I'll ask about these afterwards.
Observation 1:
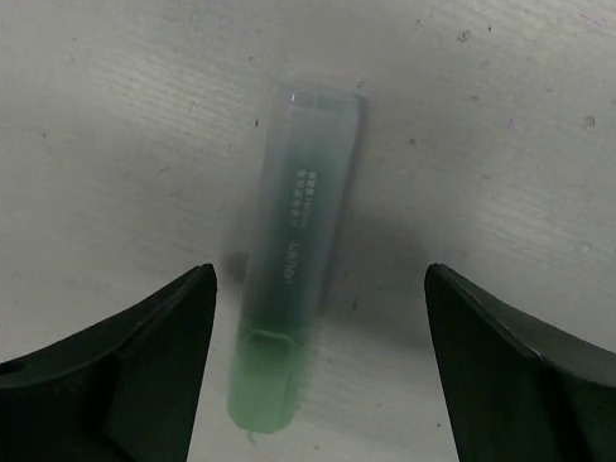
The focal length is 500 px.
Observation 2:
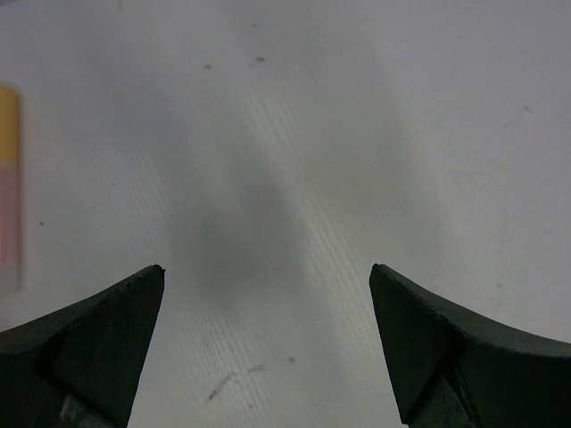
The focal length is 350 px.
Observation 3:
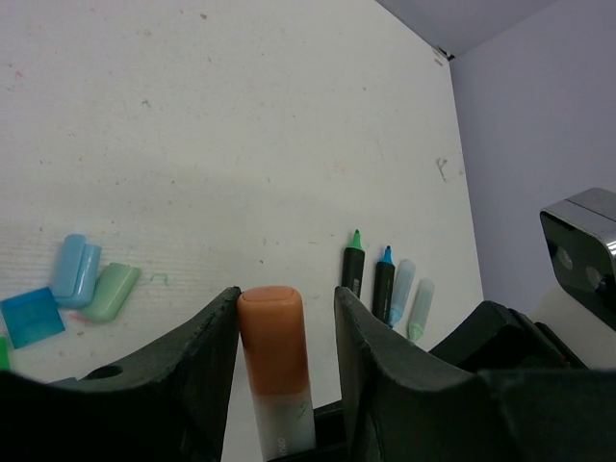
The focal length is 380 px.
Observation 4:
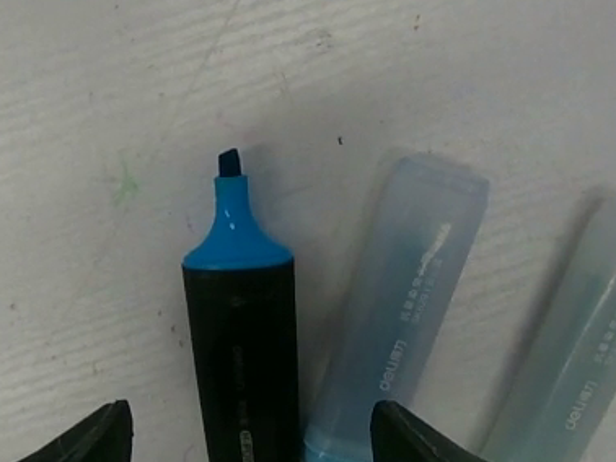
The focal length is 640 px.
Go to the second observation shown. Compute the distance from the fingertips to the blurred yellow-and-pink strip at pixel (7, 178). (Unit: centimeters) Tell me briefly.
Looks like 17 centimetres.
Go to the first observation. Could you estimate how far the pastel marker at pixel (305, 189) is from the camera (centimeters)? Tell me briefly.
Around 14 centimetres.
